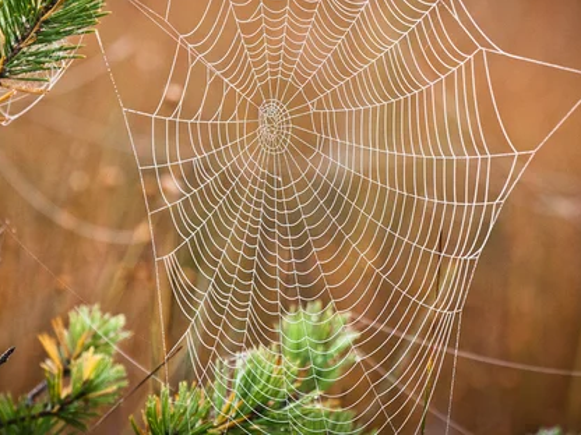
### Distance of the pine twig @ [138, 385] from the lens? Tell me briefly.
Its depth is about 575 millimetres.

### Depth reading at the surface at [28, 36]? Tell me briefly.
574 millimetres or so.

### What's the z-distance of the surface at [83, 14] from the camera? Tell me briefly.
Depth: 578 millimetres.

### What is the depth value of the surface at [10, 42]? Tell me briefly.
Estimated at 575 millimetres.

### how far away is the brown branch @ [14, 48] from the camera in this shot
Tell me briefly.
Its depth is about 574 millimetres.

